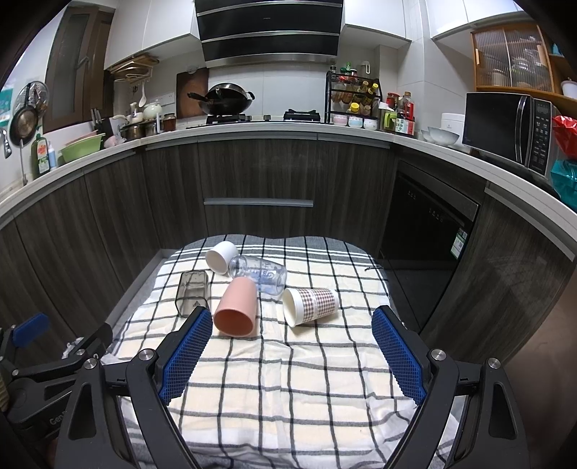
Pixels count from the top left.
please estimate depth for pixel (127,226)
In centimetres, please. -> 95.4 cm.
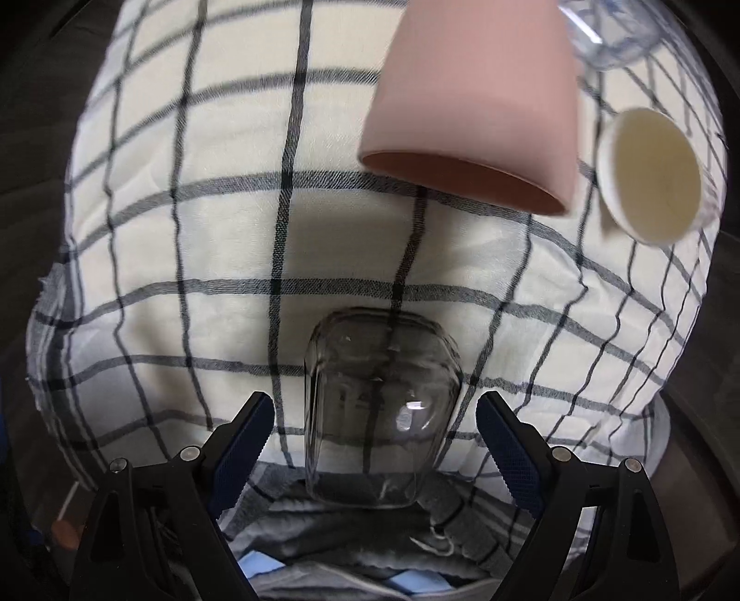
please estimate depth for pixel (517,224)
In centimetres, please. -> 11.7 cm.
